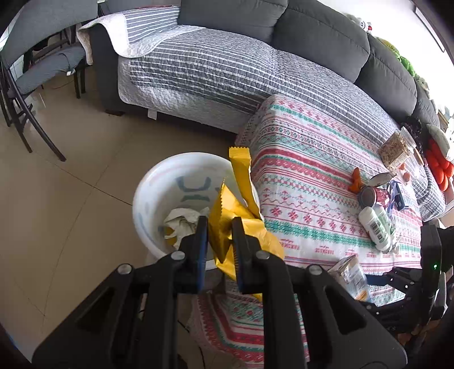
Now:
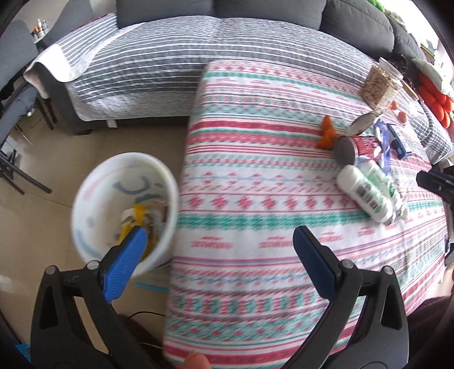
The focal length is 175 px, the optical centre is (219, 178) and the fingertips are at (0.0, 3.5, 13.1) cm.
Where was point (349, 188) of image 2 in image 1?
[366, 222]
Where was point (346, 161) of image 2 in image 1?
[366, 204]
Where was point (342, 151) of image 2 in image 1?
[365, 197]
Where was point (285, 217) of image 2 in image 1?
[329, 234]
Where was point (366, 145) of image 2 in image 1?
[381, 195]
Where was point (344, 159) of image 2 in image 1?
[365, 202]
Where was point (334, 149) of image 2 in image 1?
[359, 193]
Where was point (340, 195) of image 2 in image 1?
[359, 226]
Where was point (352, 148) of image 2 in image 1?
[373, 196]
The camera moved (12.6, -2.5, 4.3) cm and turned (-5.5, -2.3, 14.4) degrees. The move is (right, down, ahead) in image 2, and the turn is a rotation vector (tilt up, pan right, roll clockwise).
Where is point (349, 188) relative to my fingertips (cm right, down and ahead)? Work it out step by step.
Same point in image 1: (366, 222)
Lens distortion: too large to triangulate
Depth by eye ≈ 18.1 cm
Right of the camera ≈ 16.7 cm
Down from the camera ≈ 1.3 cm
From the fingertips = (right, down, depth) − fingertips = (16.7, 1.3, 18.1) − (0.0, 3.5, 13.1) = (16.7, -2.2, 5.0) cm
Would closing now pinch that exact spot? no
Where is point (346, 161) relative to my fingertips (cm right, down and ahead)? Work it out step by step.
Same point in image 1: (366, 204)
Lens distortion: too large to triangulate
Depth by eye ≈ 20.4 cm
Right of the camera ≈ 18.2 cm
Down from the camera ≈ -2.5 cm
From the fingertips = (right, down, depth) − fingertips = (18.2, -2.5, 20.4) − (0.0, 3.5, 13.1) = (18.2, -6.0, 7.3) cm
Would closing now pinch that exact spot? no
